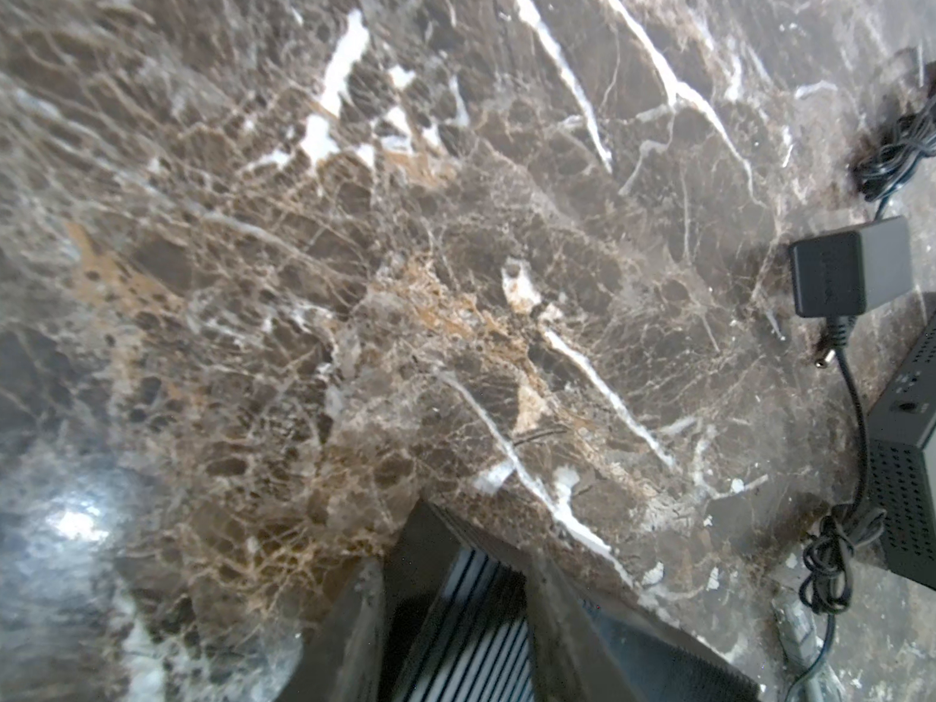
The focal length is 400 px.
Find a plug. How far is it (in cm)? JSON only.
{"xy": [852, 268], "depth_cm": 17.1}
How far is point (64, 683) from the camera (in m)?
0.082
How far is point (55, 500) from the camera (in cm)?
8.1
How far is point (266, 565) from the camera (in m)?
0.098
